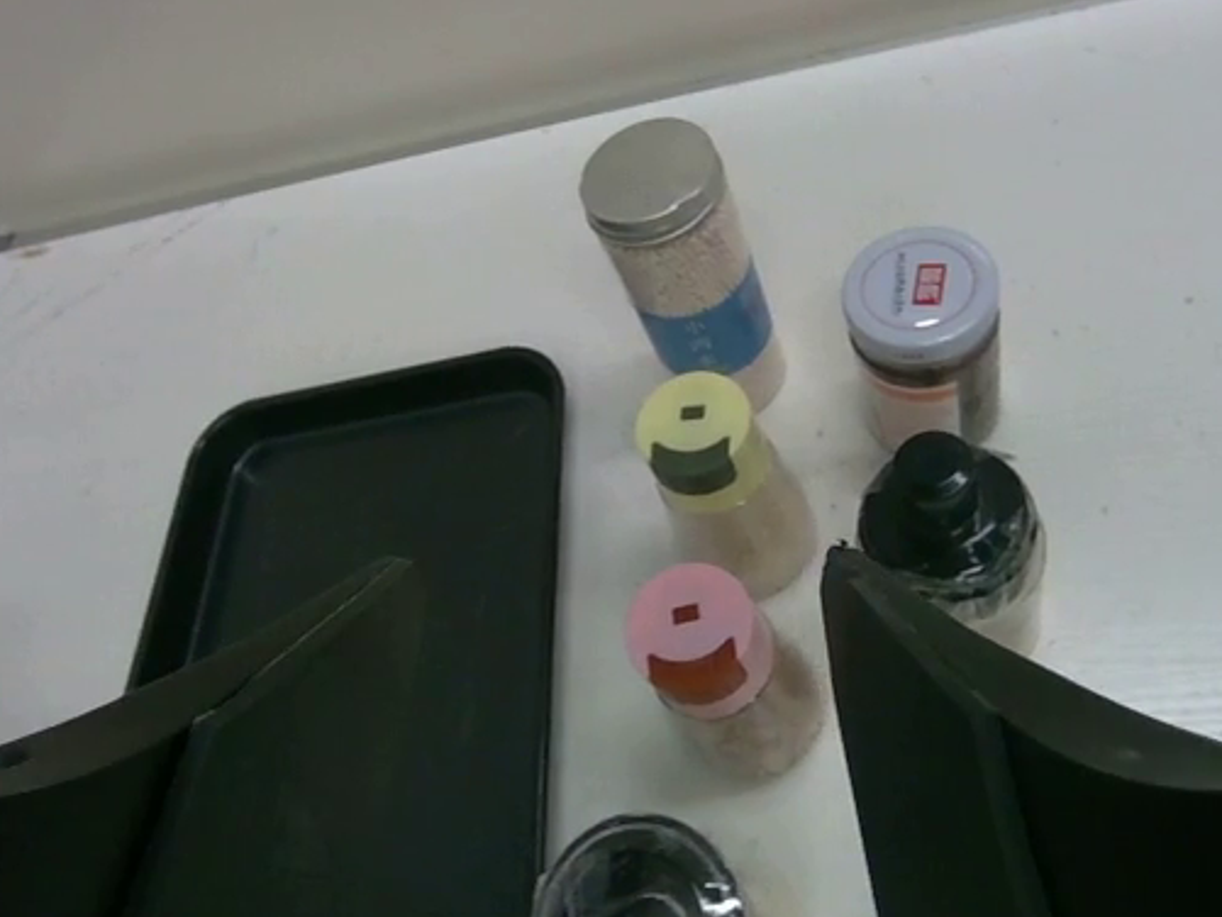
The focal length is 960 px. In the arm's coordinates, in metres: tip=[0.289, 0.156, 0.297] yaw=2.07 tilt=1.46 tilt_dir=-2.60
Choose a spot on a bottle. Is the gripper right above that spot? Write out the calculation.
Bottle: pixel (947, 518)
Spot straight below the gripper: (870, 873)
Offset right in the image ≈ 0.053 m
Offset up in the image ≈ 0.084 m
Image right, in the arm's axes = (cos(yaw), sin(yaw)) = (cos(2.07), sin(2.07)) = (-0.479, 0.878)
Image up, in the arm's axes = (-sin(yaw), cos(yaw)) = (-0.878, -0.479)
Move = offset right * image right + offset up * image up = 0.053 * (-0.479, 0.878) + 0.084 * (-0.878, -0.479) = (-0.099, 0.006) m
Goal = tip + move = (0.289, 0.156) + (-0.099, 0.006) = (0.190, 0.162) m
Distance to move = sqrt((-0.099)^2 + 0.006^2) = 0.099 m
Lined up (within 0.02 m)? 0.099 >= 0.02, so no
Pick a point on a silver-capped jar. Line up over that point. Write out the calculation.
Silver-capped jar: pixel (654, 186)
Spot straight below the gripper: (870, 873)
Offset right in the image ≈ -0.032 m
Offset up in the image ≈ 0.229 m
Image right, in the arm's axes = (cos(yaw), sin(yaw)) = (cos(2.07), sin(2.07)) = (-0.479, 0.878)
Image up, in the arm's axes = (-sin(yaw), cos(yaw)) = (-0.878, -0.479)
Move = offset right * image right + offset up * image up = -0.032 * (-0.479, 0.878) + 0.229 * (-0.878, -0.479) = (-0.186, -0.138) m
Goal = tip + move = (0.289, 0.156) + (-0.186, -0.138) = (0.103, 0.018) m
Distance to move = sqrt((-0.186)^2 + (-0.138)^2) = 0.232 m
Lined up to begin with (within 0.02 m)? 0.232 >= 0.02, so no
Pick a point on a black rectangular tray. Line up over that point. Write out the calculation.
Black rectangular tray: pixel (428, 467)
Spot straight below the gripper: (870, 873)
Offset right in the image ≈ -0.215 m
Offset up in the image ≈ 0.223 m
Image right, in the arm's axes = (cos(yaw), sin(yaw)) = (cos(2.07), sin(2.07)) = (-0.479, 0.878)
Image up, in the arm's axes = (-sin(yaw), cos(yaw)) = (-0.878, -0.479)
Move = offset right * image right + offset up * image up = -0.215 * (-0.479, 0.878) + 0.223 * (-0.878, -0.479) = (-0.093, -0.296) m
Goal = tip + move = (0.289, 0.156) + (-0.093, -0.296) = (0.196, -0.140) m
Distance to move = sqrt((-0.093)^2 + (-0.296)^2) = 0.310 m
Lined up to begin with (within 0.02 m)? 0.310 >= 0.02, so no
